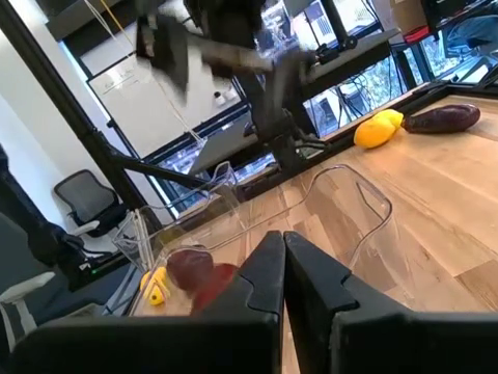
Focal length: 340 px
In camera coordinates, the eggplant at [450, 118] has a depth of 54.4 centimeters.
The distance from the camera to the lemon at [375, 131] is 65.4 centimeters.
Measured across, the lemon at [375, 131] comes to 7.5 centimeters.
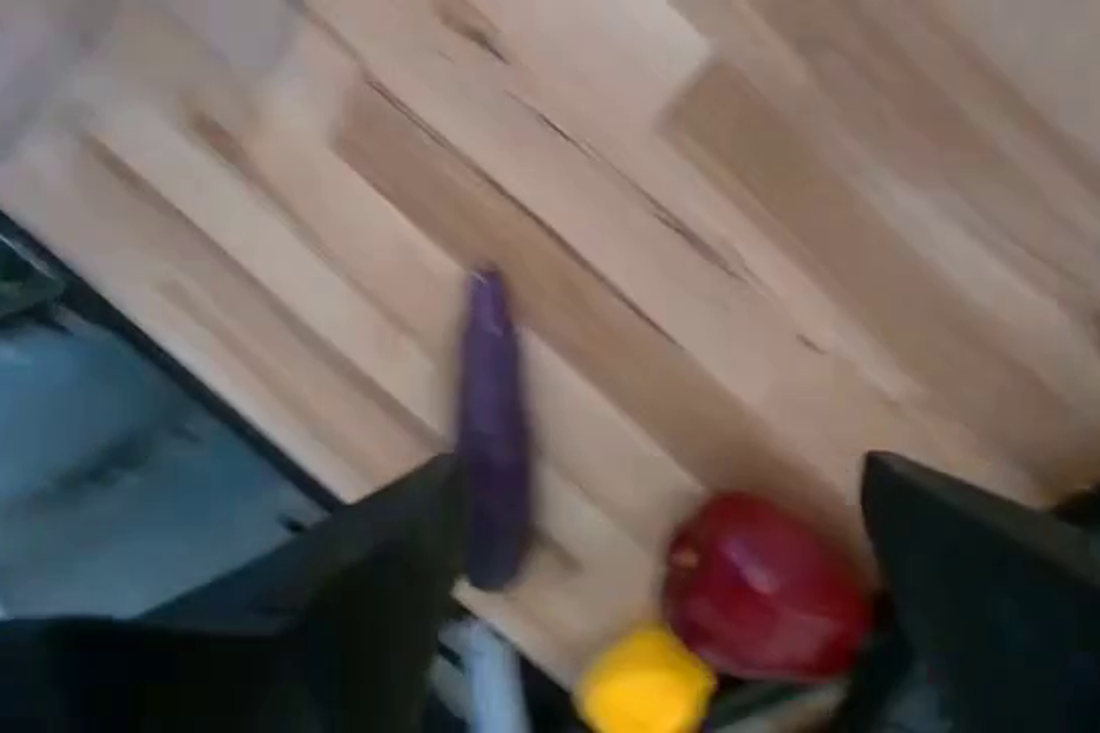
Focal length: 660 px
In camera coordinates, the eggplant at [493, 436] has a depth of 28.8 centimeters.
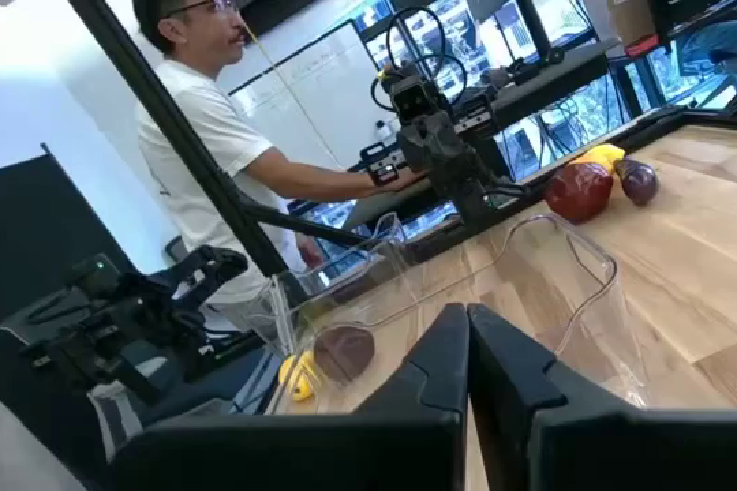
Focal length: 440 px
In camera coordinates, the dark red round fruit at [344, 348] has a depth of 52.3 centimeters.
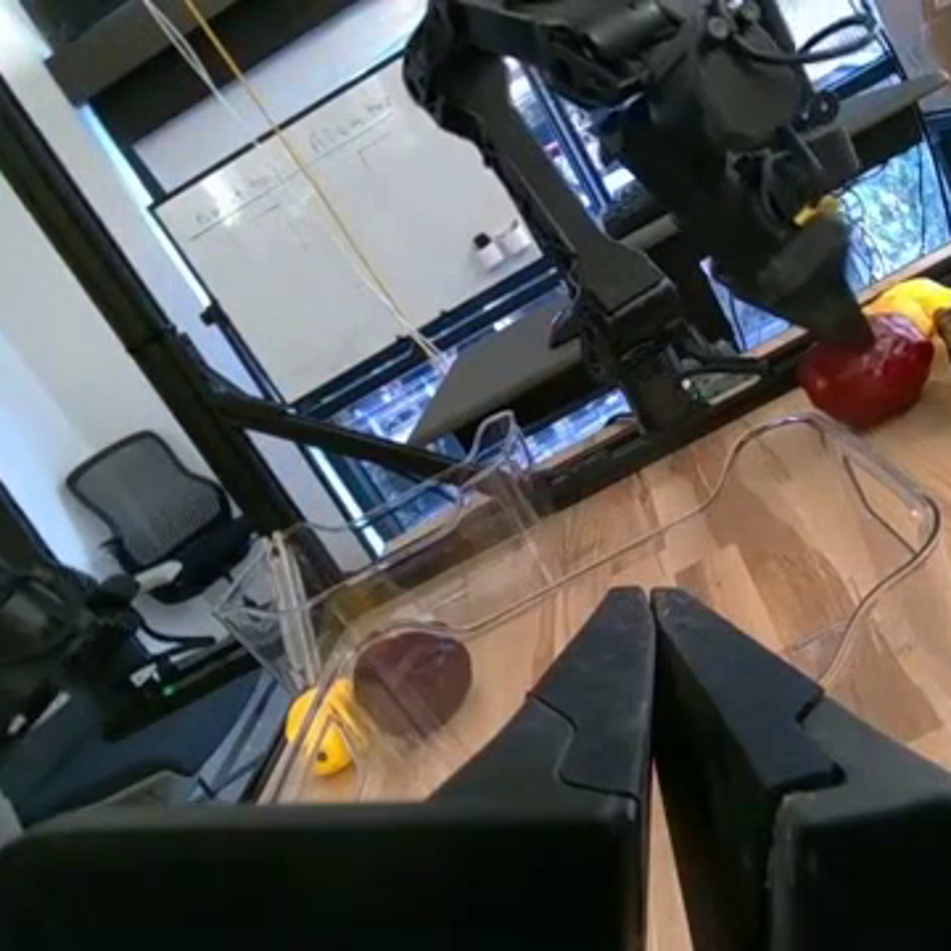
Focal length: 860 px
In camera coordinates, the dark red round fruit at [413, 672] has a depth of 52.3 centimeters.
